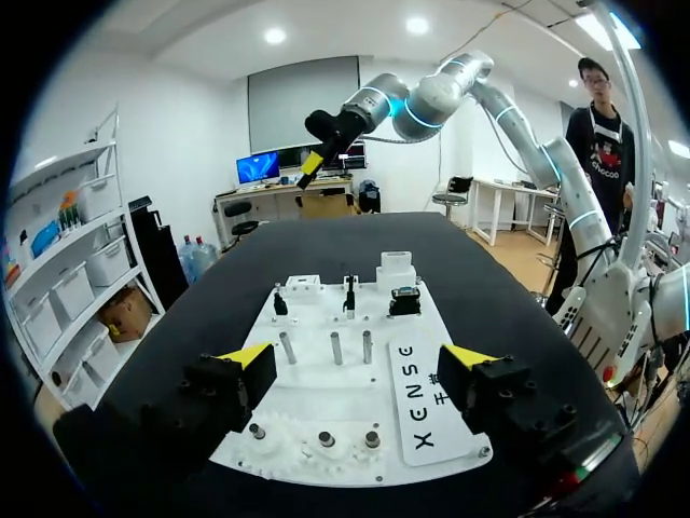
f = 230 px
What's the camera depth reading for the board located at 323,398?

0.18 m.

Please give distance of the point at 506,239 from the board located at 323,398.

3.24 m.

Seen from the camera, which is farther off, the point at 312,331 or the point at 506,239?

The point at 506,239.

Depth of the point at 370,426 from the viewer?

0.15 m.

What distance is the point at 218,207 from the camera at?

2.28 m.

